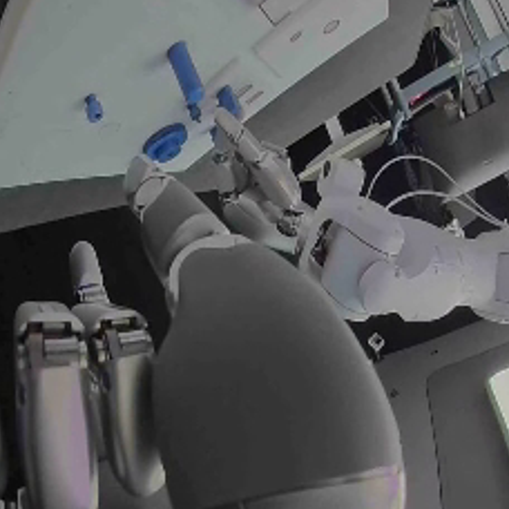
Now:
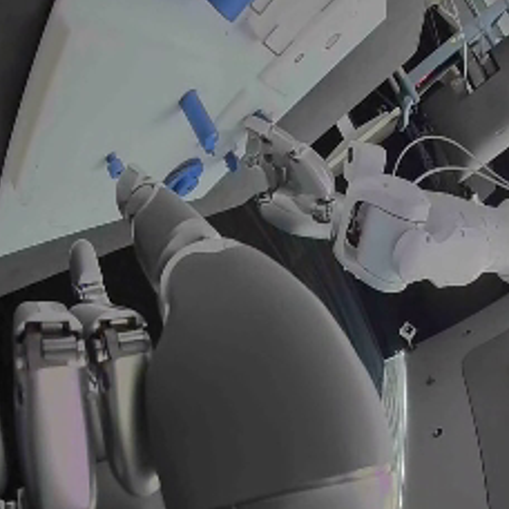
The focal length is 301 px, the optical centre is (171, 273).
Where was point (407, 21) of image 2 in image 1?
[408, 28]
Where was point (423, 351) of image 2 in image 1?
[389, 364]
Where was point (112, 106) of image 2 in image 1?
[96, 39]
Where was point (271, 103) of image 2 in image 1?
[263, 80]
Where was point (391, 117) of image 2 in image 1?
[381, 129]
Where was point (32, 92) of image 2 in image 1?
[13, 8]
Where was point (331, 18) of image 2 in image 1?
[332, 2]
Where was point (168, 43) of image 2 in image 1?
out of view
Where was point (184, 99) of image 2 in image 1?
[172, 50]
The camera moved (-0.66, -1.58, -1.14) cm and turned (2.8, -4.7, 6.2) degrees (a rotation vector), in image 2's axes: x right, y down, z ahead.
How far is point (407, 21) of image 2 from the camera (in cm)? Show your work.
In image 1: (408, 28)
Lens distortion: too large to triangulate
Depth ≈ 32.7 cm
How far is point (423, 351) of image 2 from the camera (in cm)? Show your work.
In image 1: (389, 364)
Lens distortion: too large to triangulate
Depth ≈ 217.2 cm
